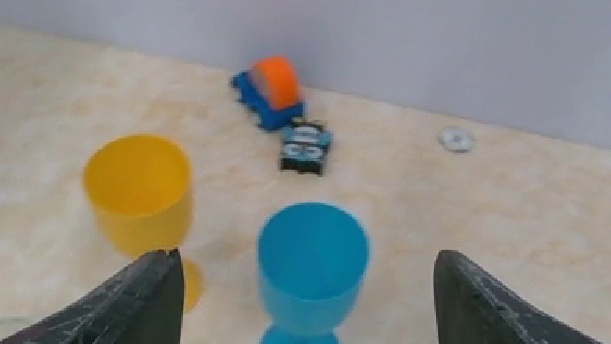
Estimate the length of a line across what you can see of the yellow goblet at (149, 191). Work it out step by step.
True size ≈ 7.9 cm
Edges: (91, 206), (191, 182)
Size in pixels = √((191 - 91)² + (206 - 182)²) = 103 px
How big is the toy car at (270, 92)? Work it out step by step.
True size ≈ 7.3 cm
Edges: (253, 64), (288, 120)
Size in pixels = √((288 - 253)² + (120 - 64)²) = 66 px
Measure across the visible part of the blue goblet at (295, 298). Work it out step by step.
True size ≈ 6.6 cm
Edges: (261, 298), (355, 298)
Size in pixels = 355 - 261 = 94 px
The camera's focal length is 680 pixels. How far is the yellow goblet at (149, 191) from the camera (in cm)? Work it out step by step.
Distance = focal length · true size / size in pixels = 680 · 7.9 / 103 = 52.2 cm
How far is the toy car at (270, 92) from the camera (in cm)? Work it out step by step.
Distance = focal length · true size / size in pixels = 680 · 7.3 / 66 = 75.2 cm
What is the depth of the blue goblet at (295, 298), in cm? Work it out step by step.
Distance = focal length · true size / size in pixels = 680 · 6.6 / 94 = 47.7 cm
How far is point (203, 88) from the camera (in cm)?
82.7
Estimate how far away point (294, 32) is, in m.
0.791
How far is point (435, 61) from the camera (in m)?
0.775
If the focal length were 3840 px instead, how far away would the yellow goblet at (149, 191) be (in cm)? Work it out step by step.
Distance = focal length · true size / size in pixels = 3840 · 7.9 / 103 = 294.5 cm
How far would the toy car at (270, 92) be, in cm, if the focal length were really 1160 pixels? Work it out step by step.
Distance = focal length · true size / size in pixels = 1160 · 7.3 / 66 = 128.3 cm
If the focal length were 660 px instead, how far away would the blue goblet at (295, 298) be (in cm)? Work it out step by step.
Distance = focal length · true size / size in pixels = 660 · 6.6 / 94 = 46.3 cm
